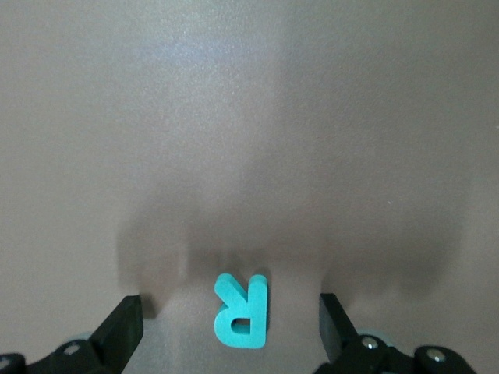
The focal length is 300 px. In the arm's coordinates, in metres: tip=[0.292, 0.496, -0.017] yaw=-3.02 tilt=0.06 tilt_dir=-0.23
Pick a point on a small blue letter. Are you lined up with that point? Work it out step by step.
Small blue letter: at (242, 305)
Spot straight below the gripper: (231, 297)
Gap right in the image: about 0.008 m
Gap up in the image: about 0.005 m (as if seen from straight overhead; perspective puts the point's pixel below the landing spot)
Image right, in the arm's axes = (cos(yaw), sin(yaw)) = (cos(-3.02), sin(-3.02)) = (-0.993, -0.121)
Image up, in the arm's axes = (-sin(yaw), cos(yaw)) = (0.121, -0.993)
Move = gap right * image right + gap up * image up = 0.008 * (-0.993, -0.121) + 0.005 * (0.121, -0.993) = (-0.007, -0.006) m
Target = tip + move = (0.292, 0.496) + (-0.007, -0.006) = (0.285, 0.490) m
Distance to move = sqrt((-0.007)^2 + (-0.006)^2) = 0.009 m
Lined up (within 0.02 m)? 0.009 < 0.02, so yes
